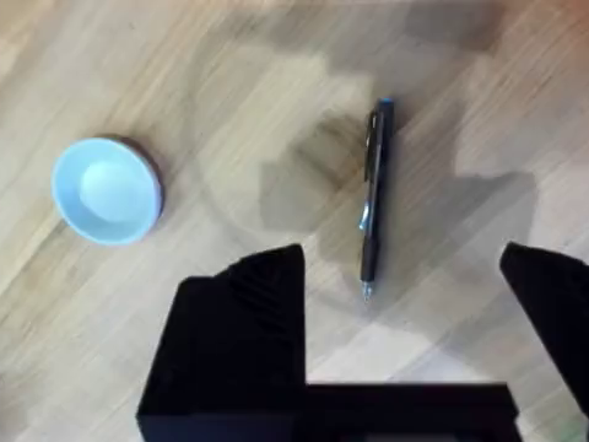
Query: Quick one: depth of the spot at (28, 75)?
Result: 32.5 cm
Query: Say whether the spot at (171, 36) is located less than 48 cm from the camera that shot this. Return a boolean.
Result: True
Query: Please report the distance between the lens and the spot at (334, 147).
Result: 31.0 cm
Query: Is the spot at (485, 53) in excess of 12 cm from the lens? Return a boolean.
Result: True
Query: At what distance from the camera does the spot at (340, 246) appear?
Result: 32.9 cm
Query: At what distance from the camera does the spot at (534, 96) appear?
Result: 28.4 cm
